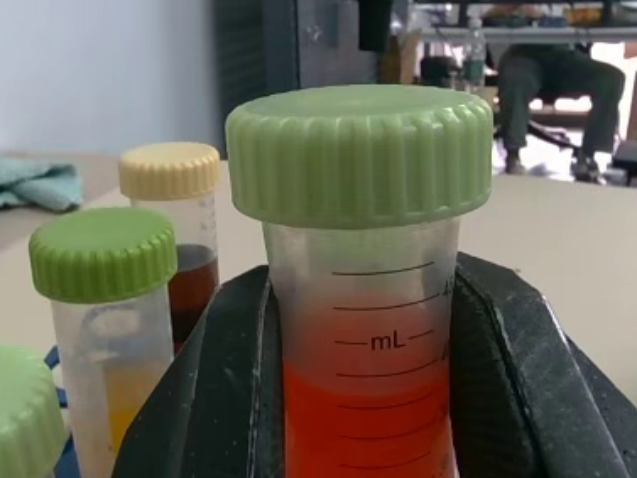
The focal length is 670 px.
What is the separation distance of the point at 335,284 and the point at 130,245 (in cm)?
8.3

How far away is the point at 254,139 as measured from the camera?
0.075 m

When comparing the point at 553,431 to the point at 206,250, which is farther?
the point at 206,250

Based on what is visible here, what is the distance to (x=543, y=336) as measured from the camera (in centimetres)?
7.3

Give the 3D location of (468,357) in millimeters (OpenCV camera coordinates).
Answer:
(18, 14, 81)

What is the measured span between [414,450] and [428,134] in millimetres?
43

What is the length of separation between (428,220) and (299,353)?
0.026 meters

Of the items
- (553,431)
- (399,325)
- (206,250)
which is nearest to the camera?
(553,431)

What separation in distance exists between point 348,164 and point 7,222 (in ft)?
1.738

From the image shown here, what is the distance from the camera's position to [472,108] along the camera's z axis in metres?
0.077

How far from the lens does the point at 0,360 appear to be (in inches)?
4.34

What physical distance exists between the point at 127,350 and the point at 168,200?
0.068m

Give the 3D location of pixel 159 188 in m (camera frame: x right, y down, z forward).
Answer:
(-0.051, -0.016, 0.214)

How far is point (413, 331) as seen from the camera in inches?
3.28

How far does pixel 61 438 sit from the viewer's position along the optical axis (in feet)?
0.339

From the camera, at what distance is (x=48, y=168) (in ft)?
1.943

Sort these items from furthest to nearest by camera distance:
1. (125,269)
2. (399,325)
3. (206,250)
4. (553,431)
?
(206,250) > (125,269) > (399,325) > (553,431)

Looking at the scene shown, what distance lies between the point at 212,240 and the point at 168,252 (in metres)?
0.073

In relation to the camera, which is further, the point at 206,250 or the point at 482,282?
the point at 206,250

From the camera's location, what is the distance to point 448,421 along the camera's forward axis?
0.092m

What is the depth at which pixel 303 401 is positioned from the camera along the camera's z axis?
0.293 feet

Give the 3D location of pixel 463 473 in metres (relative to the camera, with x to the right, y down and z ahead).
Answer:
(0.018, 0.029, 0.082)
